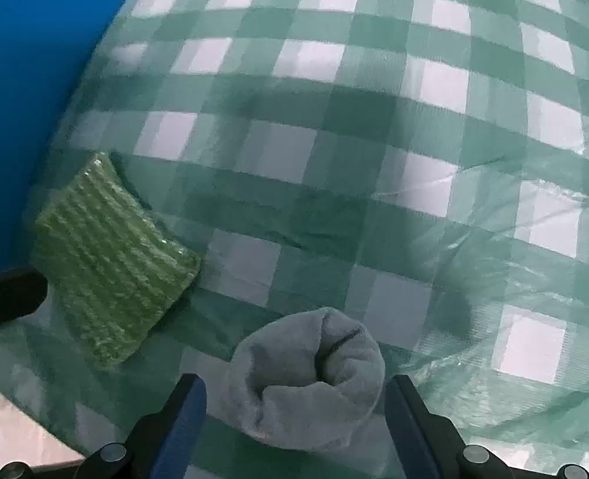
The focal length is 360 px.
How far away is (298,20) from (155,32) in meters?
0.104

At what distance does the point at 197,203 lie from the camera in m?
0.177

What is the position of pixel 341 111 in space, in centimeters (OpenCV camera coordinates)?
(2.3, -6.4, 17.2)

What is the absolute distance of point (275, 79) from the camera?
18.5 centimetres

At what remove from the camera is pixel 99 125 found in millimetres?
207

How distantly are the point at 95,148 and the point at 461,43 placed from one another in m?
0.226

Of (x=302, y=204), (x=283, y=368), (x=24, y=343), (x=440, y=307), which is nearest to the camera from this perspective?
(x=283, y=368)

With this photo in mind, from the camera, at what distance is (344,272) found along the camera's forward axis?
155mm

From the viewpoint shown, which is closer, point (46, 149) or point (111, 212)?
point (111, 212)

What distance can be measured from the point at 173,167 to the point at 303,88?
8.0 cm

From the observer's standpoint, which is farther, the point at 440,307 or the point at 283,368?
the point at 440,307

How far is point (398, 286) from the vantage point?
0.487 ft

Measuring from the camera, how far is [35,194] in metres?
0.210

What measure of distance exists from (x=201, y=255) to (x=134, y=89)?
5.03 inches

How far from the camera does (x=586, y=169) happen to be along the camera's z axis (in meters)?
0.139

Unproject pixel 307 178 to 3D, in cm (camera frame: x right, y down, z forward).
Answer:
(0.6, -2.8, 16.8)

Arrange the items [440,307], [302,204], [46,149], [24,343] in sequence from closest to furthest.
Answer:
1. [440,307]
2. [302,204]
3. [24,343]
4. [46,149]

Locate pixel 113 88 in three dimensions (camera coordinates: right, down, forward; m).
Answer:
(-0.122, -0.108, 0.213)

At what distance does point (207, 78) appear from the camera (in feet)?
0.640

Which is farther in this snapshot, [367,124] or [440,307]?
[367,124]

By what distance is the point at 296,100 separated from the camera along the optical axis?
179mm

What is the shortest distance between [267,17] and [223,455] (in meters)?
0.246

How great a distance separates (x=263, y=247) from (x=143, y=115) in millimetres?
117
